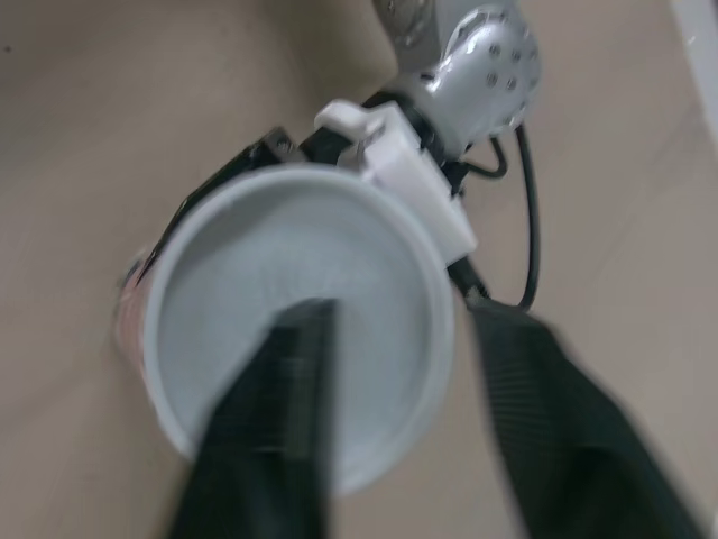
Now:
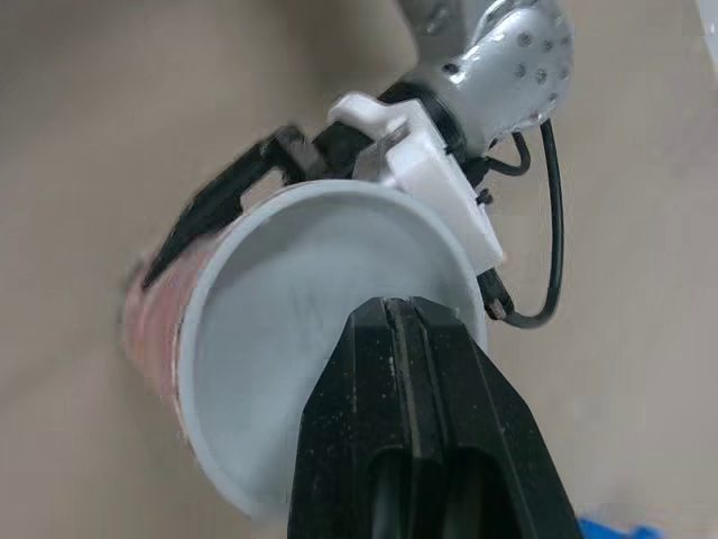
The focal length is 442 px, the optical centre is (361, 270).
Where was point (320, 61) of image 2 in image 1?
[308, 71]
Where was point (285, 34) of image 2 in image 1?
[273, 44]
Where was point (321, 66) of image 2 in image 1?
[309, 76]
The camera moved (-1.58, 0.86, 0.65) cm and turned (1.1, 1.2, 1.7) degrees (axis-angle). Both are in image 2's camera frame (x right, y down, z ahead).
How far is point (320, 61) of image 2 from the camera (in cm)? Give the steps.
In image 1: (308, 71)
Lens distortion: small
Without the rotation = (308, 71) rotated by (-1.1, -1.2, -1.7) degrees = (293, 82)
Parallax in x = 293 - 320 = -27 px
Pixels from centre = 293 - 361 = -68 px
Depth = (focal length * move right - pixels from centre * move ahead) / parallax = (442 * (-1.58) - (-68) * 0.65) / (-27) = (-698.36 - (-44.2)) / (-27) = -654.16 / (-27) = 24.2 cm
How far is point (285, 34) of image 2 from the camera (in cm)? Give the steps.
In image 1: (273, 44)
Lens distortion: small
Without the rotation = (273, 44) rotated by (-1.1, -1.2, -1.7) degrees = (258, 56)
Parallax in x = 258 - 285 = -27 px
Pixels from centre = 258 - 361 = -103 px
Depth = (focal length * move right - pixels from centre * move ahead) / parallax = (442 * (-1.58) - (-103) * 0.65) / (-27) = (-698.36 - (-66.95)) / (-27) = -631.41 / (-27) = 23.4 cm
